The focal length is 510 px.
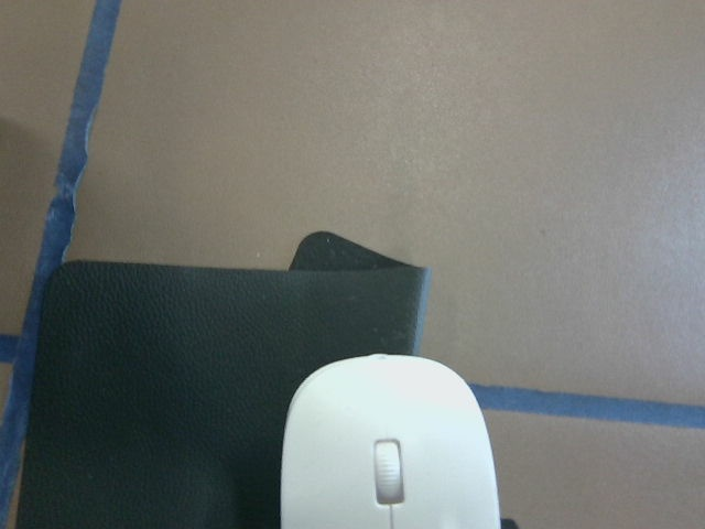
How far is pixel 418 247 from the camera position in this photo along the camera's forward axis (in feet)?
0.72

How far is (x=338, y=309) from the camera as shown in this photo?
204 millimetres

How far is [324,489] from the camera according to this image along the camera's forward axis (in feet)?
0.44

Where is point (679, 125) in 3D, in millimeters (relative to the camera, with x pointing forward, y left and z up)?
(260, -166, 72)

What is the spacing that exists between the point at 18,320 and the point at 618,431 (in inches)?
9.55

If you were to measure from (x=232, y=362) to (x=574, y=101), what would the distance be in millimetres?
200

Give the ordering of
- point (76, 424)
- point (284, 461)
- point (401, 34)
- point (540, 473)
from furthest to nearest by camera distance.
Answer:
point (401, 34) > point (540, 473) > point (76, 424) > point (284, 461)

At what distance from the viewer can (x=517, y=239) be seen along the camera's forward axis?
0.749 feet

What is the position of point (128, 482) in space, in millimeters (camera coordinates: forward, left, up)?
(179, 78, -75)

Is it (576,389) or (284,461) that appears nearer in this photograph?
(284,461)

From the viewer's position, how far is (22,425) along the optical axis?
0.18 m

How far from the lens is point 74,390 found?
181mm

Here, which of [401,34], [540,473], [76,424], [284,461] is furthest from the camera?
[401,34]

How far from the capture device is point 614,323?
0.23 m

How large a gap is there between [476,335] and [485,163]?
7.8cm

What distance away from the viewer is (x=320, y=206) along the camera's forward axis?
21.4 centimetres

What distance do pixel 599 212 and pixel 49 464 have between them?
0.812ft

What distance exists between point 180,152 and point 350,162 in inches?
2.77

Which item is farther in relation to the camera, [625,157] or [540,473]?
[625,157]

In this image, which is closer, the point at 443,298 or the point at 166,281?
the point at 166,281

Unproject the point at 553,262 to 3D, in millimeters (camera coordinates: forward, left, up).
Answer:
(230, -90, 2)

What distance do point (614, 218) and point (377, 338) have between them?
0.13 metres

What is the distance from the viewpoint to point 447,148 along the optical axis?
23.1 centimetres
